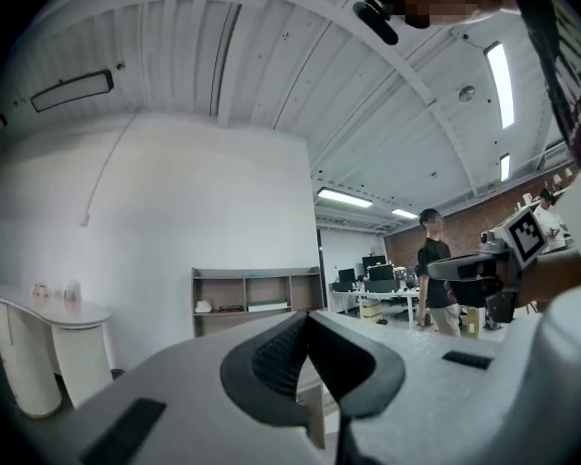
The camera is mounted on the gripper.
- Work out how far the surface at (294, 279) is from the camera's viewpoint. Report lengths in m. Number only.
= 1.16
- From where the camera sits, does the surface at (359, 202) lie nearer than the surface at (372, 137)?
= No
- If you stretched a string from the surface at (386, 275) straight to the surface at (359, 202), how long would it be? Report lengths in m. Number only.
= 1.49
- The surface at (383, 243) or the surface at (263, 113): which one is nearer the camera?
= surface at (263, 113)
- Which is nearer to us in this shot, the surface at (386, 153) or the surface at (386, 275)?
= surface at (386, 153)
